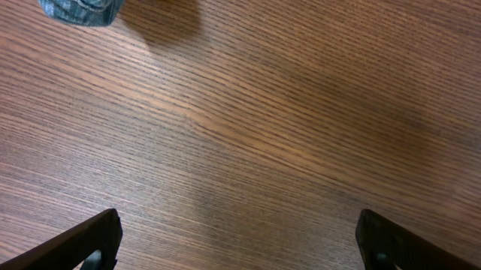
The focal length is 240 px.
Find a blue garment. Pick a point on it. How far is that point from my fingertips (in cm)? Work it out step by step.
Where the fingertips would meet: at (238, 221), depth ≈ 9.5 cm
Blue garment: at (80, 12), depth ≈ 8.2 cm
Ahead = object depth - fingertip depth = 8.2 - 9.5 = -1.3 cm
Right of the fingertips ≈ -5.3 cm
Down from the fingertips ≈ -7.6 cm
Distance = sqrt(ahead^2 + right^2 + down^2) = sqrt((-1.3)^2 + (-5.3)^2 + (-7.6)^2) = 9.4 cm
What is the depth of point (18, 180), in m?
0.156
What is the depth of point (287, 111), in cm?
14.0
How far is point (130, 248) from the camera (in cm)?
16.6
